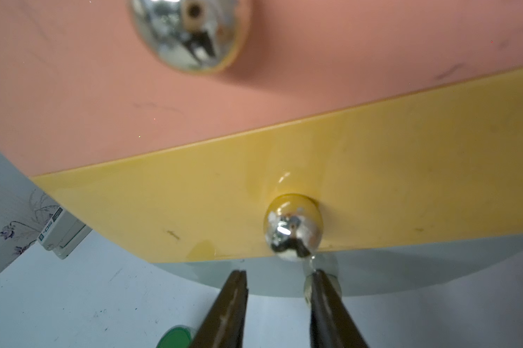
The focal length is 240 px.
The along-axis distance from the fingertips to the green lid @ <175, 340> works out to 3 centimetres.
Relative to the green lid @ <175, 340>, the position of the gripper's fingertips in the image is higher.
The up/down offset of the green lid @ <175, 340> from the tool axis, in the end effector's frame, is 11 centimetres down.
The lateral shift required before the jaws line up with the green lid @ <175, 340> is 7 centimetres to the left.
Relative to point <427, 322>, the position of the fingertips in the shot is higher.
